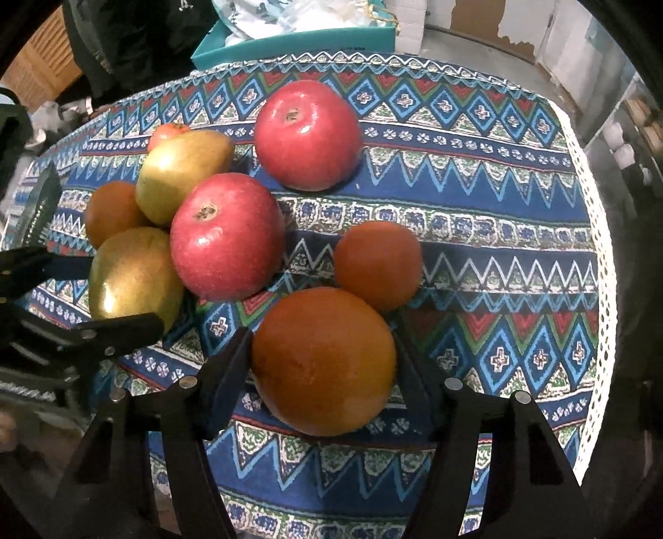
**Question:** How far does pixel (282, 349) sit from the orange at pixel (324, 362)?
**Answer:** around 0.017 meters

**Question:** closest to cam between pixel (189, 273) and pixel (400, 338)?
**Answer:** pixel (400, 338)

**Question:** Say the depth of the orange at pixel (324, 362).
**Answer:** around 0.083 meters

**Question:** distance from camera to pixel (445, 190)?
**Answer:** around 0.162 meters

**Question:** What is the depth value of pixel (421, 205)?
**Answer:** around 0.163 meters

